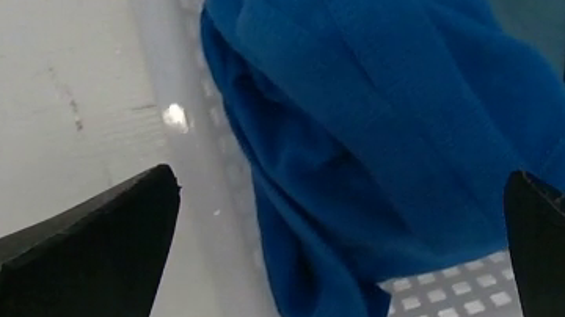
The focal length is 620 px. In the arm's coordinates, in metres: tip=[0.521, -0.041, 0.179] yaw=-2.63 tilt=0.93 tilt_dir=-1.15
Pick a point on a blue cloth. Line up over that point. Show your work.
Blue cloth: at (383, 104)
Going straight down, the gripper lands at: (325, 174)
Gap right in the image ≈ 0.015 m
Gap up in the image ≈ 0.021 m
Image right, in the arm's axes = (cos(yaw), sin(yaw)) = (cos(-2.63), sin(-2.63)) = (-0.872, -0.490)
Image up, in the arm's axes = (-sin(yaw), cos(yaw)) = (0.490, -0.872)
Move = gap right × image right + gap up × image up = 0.015 × (-0.872, -0.490) + 0.021 × (0.490, -0.872) = (-0.003, -0.026) m
New position = tip + move = (0.521, -0.041) + (-0.003, -0.026) = (0.518, -0.067) m
Distance to move = √((-0.003)² + (-0.026)²) = 0.026 m
Lined up before the move (within 0.02 m)? 0.026 ≥ 0.02, so no
